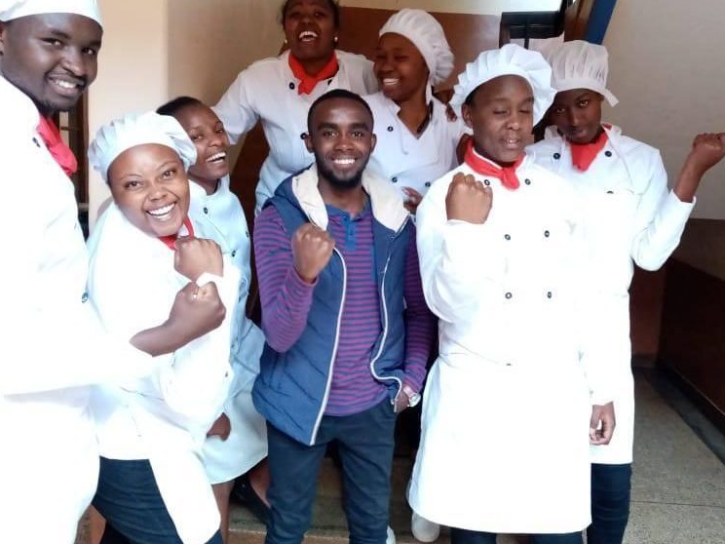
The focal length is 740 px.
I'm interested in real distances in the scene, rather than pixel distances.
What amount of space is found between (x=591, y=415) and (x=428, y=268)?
25.9 inches

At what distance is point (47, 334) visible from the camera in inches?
50.0

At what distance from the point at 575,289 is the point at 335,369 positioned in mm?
657

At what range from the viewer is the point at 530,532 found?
1.87 meters

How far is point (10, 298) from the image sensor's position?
1233 mm

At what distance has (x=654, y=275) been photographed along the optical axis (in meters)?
5.06

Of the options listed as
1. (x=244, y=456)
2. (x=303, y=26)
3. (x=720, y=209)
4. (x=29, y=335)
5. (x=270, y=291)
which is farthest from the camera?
(x=720, y=209)

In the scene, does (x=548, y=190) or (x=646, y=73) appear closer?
(x=548, y=190)

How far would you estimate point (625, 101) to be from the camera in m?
3.07

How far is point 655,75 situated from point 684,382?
245 cm

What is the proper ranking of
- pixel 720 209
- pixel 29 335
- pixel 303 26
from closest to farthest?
1. pixel 29 335
2. pixel 303 26
3. pixel 720 209

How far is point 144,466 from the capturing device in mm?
1572

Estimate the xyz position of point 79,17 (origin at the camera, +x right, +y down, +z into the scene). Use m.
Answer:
(-0.51, -0.46, 1.36)

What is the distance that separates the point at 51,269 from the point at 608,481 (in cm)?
163

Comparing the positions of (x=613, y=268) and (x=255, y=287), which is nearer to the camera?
(x=613, y=268)

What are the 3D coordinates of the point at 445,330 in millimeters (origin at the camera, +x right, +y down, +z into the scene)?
(220, 155, 1921)

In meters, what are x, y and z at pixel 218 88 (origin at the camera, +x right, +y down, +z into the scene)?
(-0.56, -0.71, 2.91)

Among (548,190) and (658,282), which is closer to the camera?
(548,190)

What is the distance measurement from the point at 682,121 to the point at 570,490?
1.94 m

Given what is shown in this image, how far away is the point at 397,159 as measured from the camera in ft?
7.79

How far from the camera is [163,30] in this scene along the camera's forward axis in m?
2.26

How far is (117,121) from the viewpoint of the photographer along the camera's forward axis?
5.34ft

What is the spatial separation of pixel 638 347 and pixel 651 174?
3254mm
